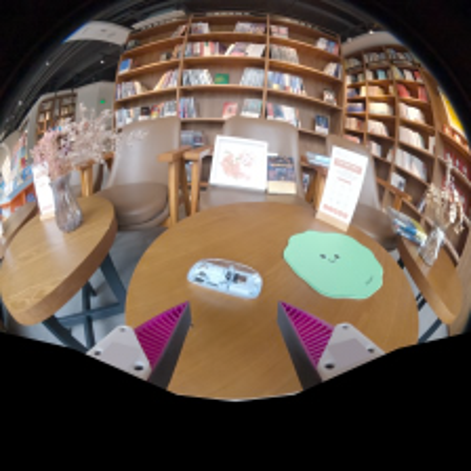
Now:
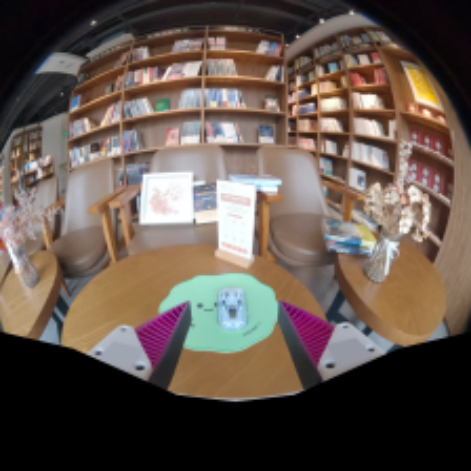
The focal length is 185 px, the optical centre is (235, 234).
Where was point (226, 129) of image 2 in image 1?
[286, 112]
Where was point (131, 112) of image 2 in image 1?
[190, 80]
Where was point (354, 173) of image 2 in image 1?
[395, 178]
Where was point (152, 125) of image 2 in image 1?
[209, 96]
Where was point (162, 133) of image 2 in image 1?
[220, 106]
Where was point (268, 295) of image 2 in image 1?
[369, 256]
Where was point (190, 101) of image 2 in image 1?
[252, 80]
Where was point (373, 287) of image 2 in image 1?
[426, 268]
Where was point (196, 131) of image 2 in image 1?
[257, 109]
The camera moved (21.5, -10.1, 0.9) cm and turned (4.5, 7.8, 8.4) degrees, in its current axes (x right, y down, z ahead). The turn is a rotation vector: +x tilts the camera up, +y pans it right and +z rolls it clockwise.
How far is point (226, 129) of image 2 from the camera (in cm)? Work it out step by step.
Same point in image 1: (286, 112)
Lens distortion: too large to triangulate
Depth ≈ 165.0 cm
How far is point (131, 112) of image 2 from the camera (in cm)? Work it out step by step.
Same point in image 1: (190, 80)
Lens distortion: too large to triangulate
Depth ≈ 134.0 cm
